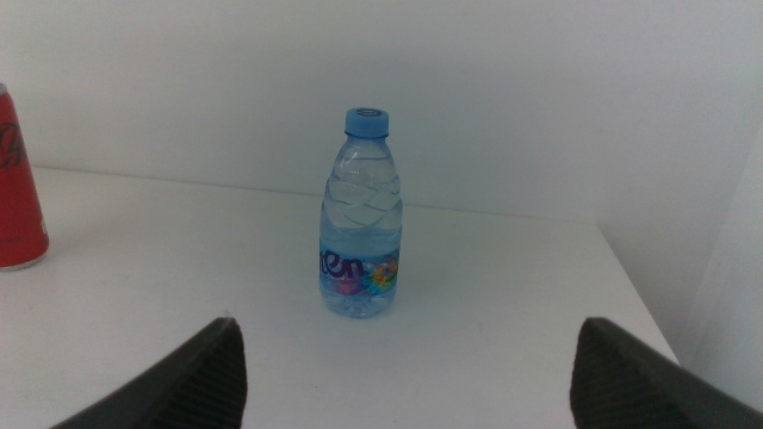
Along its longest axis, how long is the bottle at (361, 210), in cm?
The span of the bottle at (361, 210) along its longest direction is 16.5 cm.
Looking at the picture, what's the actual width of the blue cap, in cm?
The width of the blue cap is 3.0 cm.
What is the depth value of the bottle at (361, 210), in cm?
The distance from the camera to the bottle at (361, 210) is 40.0 cm.
